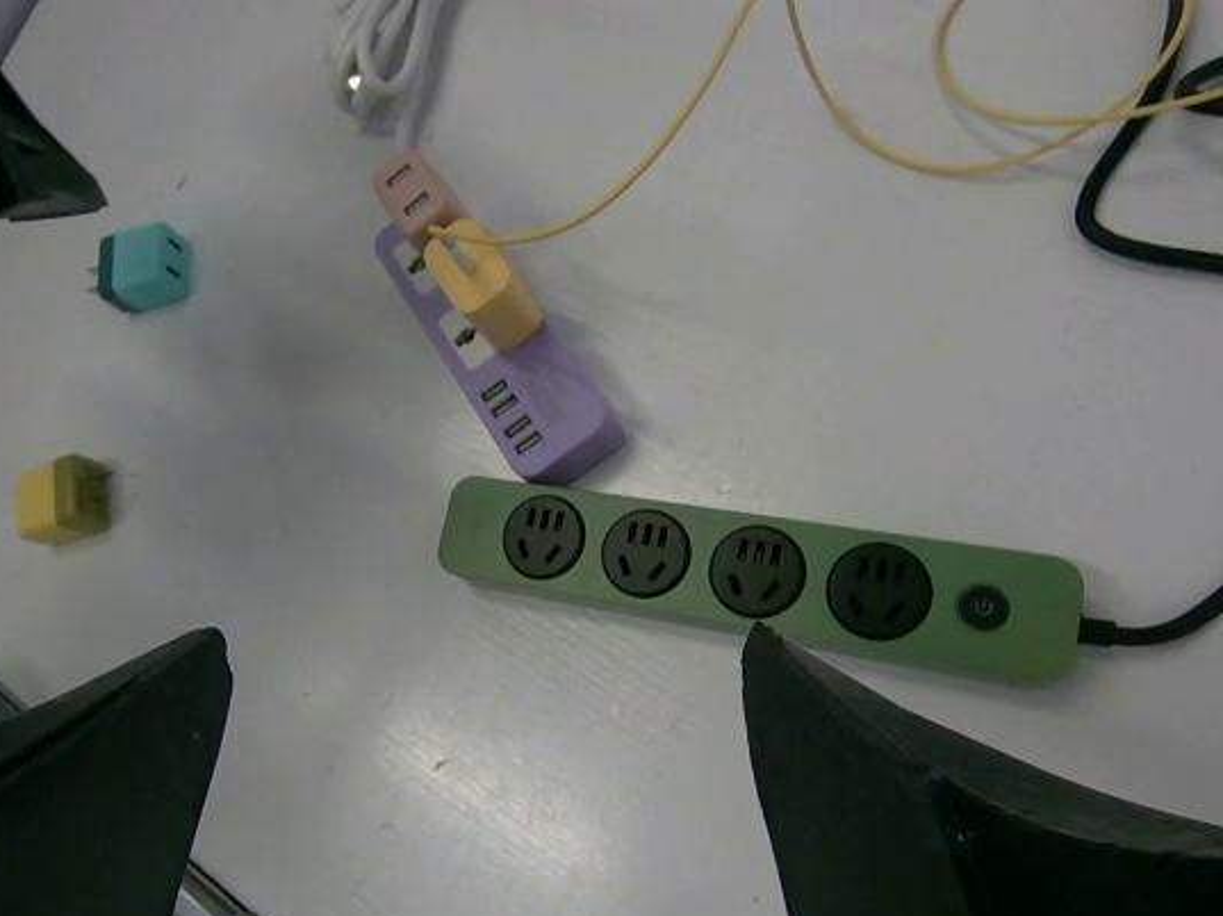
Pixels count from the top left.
1. Smaller in real life: the green power strip located at 850,591 or the yellow plug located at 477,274?
The yellow plug.
2. Going from the yellow plug located at 477,274 to the purple power strip located at 531,397, what are the camera-frame left/right, up/down and forward/back distances? Roughly is fine.
Right 0.02m / down 0.05m / forward 0.03m.
3. Is the green power strip located at 850,591 to the right of the yellow plug or to the left of it, in the image?
Right.
4. To place the yellow plug at the green power strip located at 850,591, would a person move it down or up in the picture?
Down.
